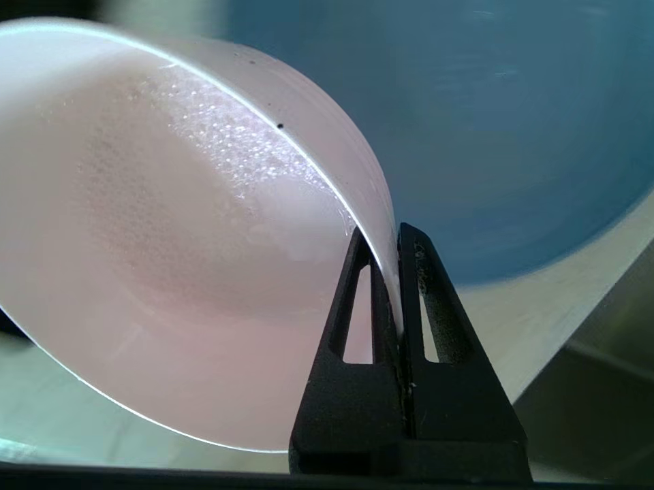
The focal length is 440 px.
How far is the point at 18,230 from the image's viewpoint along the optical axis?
15.6 centimetres

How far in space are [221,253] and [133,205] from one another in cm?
3.7

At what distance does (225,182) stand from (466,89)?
0.377ft

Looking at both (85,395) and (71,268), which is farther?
(85,395)

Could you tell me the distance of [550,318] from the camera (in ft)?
0.871

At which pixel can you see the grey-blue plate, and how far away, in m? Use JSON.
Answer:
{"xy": [486, 129], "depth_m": 0.207}

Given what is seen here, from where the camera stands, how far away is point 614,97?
0.204 metres

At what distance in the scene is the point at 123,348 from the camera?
0.178 metres

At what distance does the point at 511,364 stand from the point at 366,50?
0.210m

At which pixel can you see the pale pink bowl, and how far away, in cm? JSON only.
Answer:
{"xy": [131, 252], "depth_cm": 18.0}

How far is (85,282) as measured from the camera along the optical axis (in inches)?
6.90

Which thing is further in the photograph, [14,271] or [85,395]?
[85,395]

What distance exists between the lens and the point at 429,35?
0.613ft

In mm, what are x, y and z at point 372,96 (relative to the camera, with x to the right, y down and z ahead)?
(20, -65, 195)

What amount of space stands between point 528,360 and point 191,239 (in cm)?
22.2

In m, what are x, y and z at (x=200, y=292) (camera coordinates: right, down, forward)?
(-0.052, 0.020, 0.189)

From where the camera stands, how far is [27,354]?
0.830ft

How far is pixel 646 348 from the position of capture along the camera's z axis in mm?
578

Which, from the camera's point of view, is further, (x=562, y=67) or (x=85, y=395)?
(x=85, y=395)
